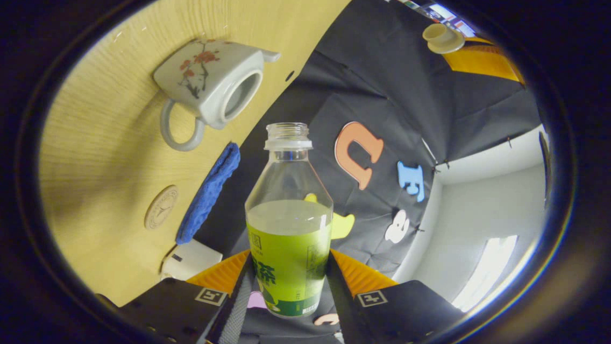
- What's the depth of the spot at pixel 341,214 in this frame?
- 808 mm
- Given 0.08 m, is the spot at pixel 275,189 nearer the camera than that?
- no
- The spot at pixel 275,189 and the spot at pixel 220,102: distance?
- 68 mm
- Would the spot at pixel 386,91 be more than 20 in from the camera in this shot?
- yes
